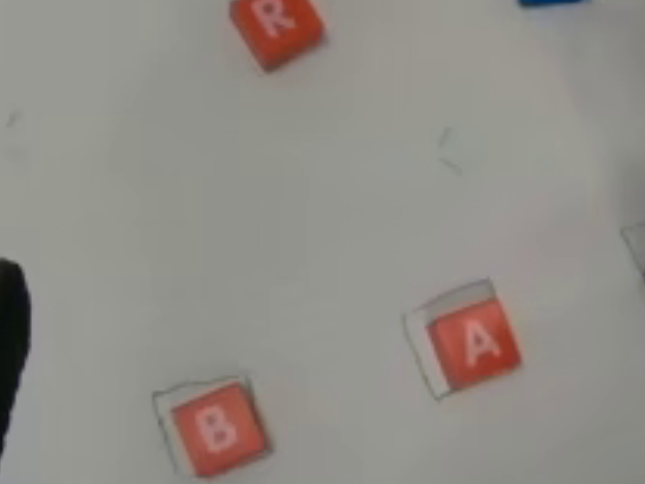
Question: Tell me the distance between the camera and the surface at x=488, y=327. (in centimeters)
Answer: 41.8 centimetres

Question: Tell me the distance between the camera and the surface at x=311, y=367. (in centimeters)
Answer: 41.8 centimetres

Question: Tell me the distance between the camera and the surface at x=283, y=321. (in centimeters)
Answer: 42.1 centimetres

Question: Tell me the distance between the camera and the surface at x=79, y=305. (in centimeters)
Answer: 41.2 centimetres

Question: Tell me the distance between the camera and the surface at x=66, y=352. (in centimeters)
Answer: 40.8 centimetres

